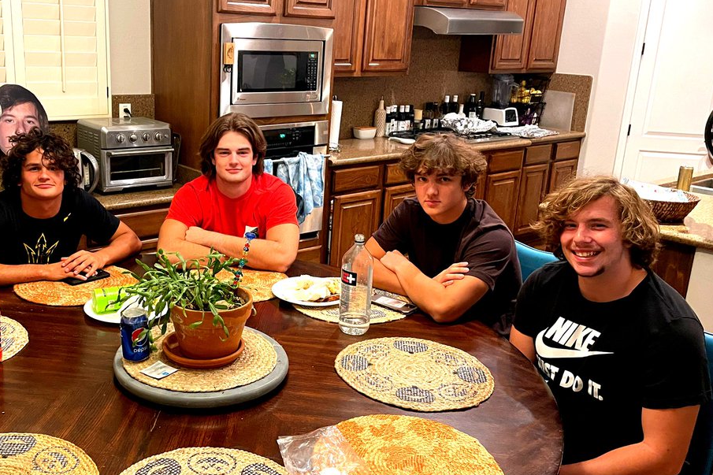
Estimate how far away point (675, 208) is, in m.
2.744
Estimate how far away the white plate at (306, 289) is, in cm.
194.4
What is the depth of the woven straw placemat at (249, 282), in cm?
209.0
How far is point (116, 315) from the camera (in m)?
1.752
